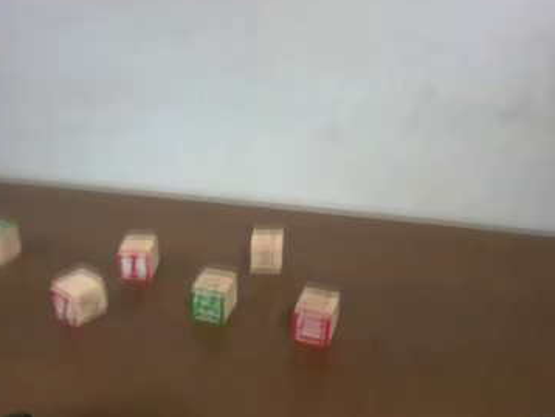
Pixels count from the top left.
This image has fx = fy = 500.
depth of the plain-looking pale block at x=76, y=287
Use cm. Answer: Approx. 41.4 centimeters
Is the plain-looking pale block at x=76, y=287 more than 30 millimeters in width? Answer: Yes
